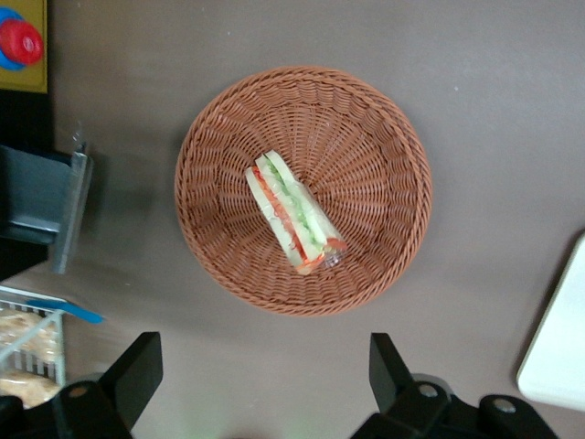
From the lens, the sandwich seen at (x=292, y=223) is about 35.9cm away.
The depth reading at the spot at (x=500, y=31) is 37.6cm.
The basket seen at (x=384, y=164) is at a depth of 42.3cm.
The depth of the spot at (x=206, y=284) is 52.0cm.
